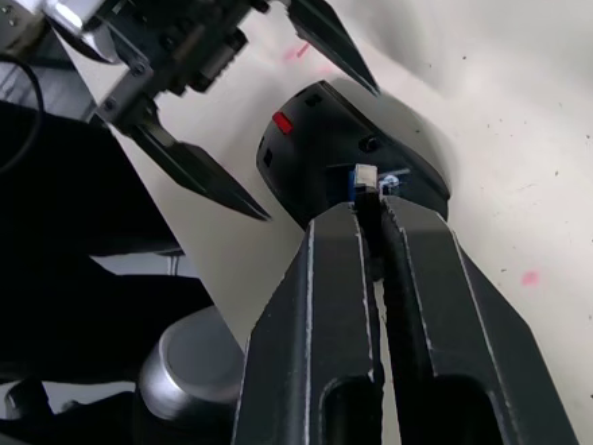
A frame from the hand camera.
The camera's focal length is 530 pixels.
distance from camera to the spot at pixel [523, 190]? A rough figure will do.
About 205mm from the camera.
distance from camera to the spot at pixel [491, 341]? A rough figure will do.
About 63mm from the camera.
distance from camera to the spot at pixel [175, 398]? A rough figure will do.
About 410mm from the camera.
